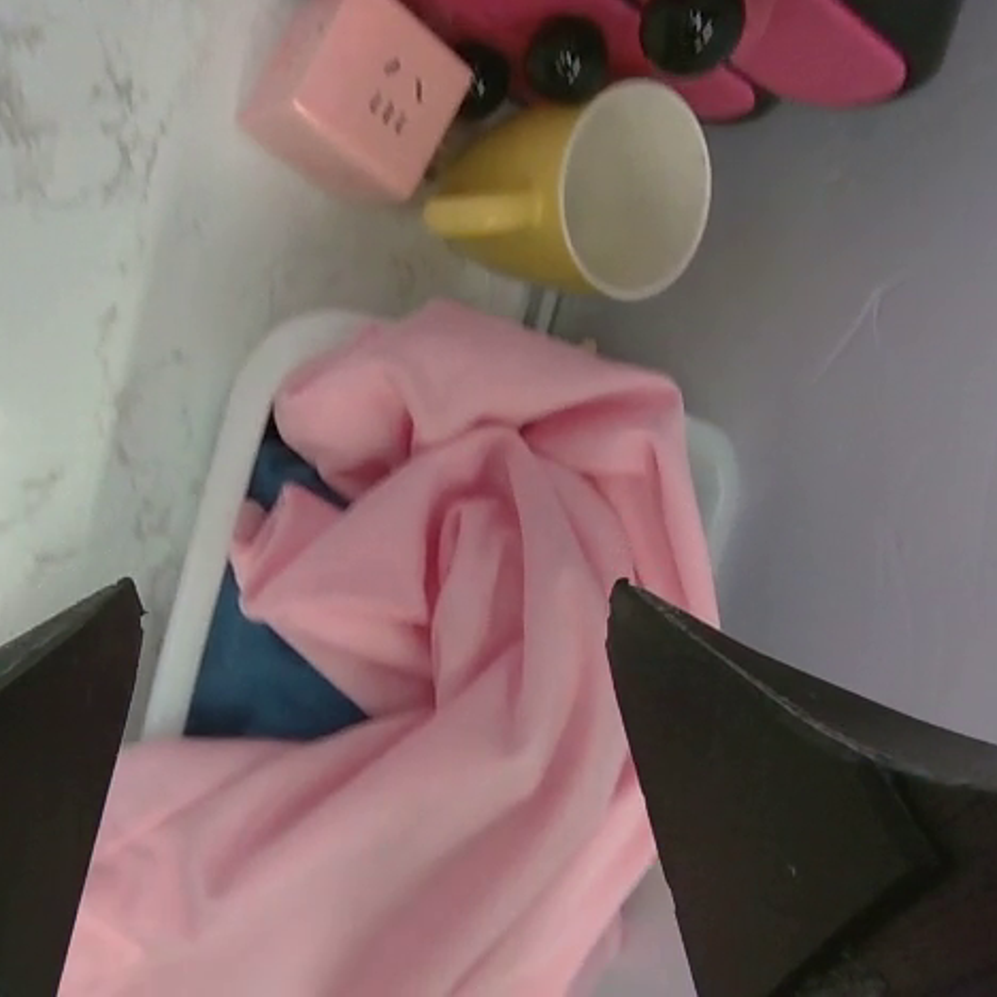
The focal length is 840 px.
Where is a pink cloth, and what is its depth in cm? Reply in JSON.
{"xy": [442, 848], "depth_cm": 26.3}
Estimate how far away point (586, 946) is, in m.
0.322
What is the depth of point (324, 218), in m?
0.372
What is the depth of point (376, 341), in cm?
26.5
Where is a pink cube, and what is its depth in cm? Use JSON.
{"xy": [363, 90], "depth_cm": 30.4}
